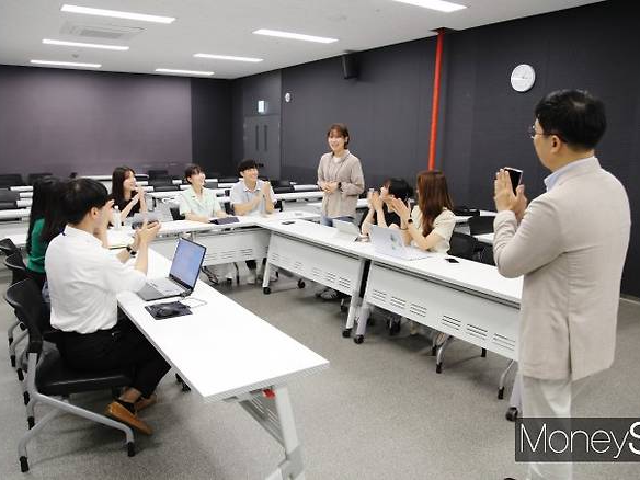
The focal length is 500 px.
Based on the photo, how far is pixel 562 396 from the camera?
66.8 inches

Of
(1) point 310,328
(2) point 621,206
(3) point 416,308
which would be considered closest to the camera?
(2) point 621,206

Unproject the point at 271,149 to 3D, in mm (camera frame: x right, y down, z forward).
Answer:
(-1077, -1994, 11059)

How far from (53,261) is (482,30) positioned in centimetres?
592

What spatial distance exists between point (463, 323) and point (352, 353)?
93 centimetres

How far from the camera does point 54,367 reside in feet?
7.96

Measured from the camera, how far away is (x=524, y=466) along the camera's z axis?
8.02 ft

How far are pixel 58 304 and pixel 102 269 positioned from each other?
29 cm

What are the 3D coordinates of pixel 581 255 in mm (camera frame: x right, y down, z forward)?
(789, 48, 1523)

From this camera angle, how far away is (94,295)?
2.31 metres

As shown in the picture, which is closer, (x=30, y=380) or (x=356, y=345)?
(x=30, y=380)

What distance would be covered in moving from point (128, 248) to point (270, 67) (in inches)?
314

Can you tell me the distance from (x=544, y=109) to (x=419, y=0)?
4.23 meters

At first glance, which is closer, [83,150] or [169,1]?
[169,1]

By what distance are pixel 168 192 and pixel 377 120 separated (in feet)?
11.7

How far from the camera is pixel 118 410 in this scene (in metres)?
2.54

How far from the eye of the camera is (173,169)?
11.9m

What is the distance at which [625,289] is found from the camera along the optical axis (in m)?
5.16

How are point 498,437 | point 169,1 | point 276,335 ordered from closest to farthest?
point 276,335 < point 498,437 < point 169,1

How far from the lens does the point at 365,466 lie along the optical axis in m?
2.41

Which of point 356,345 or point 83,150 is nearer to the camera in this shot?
point 356,345

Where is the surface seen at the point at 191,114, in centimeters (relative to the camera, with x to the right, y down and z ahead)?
(-310, -302, 1204)

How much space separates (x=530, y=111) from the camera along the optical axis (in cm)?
591
